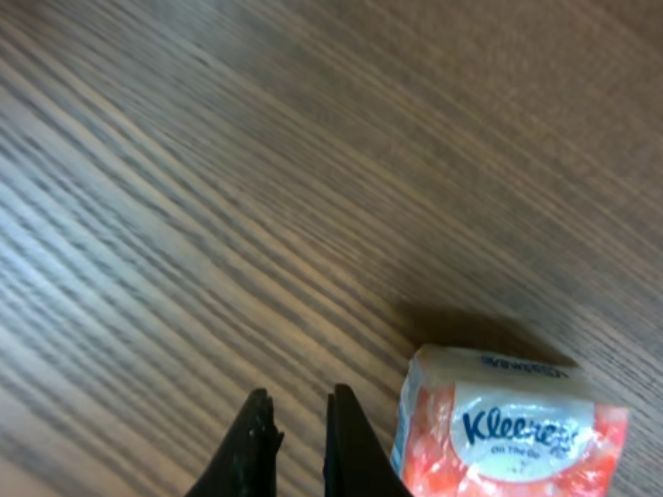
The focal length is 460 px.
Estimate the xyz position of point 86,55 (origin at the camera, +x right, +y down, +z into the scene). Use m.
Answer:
(-0.070, -0.055, 0.126)

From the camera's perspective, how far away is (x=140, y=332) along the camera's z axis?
14.2 centimetres

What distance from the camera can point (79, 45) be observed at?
12.6cm

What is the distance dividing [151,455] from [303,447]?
0.052m

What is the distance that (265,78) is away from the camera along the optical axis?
12.8 centimetres

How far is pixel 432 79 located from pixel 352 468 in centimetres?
10.5

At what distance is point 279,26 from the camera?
0.411 feet

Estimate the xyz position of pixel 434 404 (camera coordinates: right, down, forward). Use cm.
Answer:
(2.5, 3.9, 11.5)

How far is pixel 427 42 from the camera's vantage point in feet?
0.416

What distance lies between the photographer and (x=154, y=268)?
13.8 cm

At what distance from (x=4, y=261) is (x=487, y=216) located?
0.149 metres

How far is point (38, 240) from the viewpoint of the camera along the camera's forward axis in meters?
0.136

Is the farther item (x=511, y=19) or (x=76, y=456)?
(x=76, y=456)

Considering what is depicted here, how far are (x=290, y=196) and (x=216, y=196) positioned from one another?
0.022 m

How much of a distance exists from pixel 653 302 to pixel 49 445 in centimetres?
20.0

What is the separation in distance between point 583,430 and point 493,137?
0.080m

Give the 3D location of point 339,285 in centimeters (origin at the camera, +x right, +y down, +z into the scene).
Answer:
(0.2, 1.1, 13.9)

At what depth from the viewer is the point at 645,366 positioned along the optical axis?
145 millimetres

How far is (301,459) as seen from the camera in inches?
5.93

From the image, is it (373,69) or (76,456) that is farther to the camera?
(76,456)
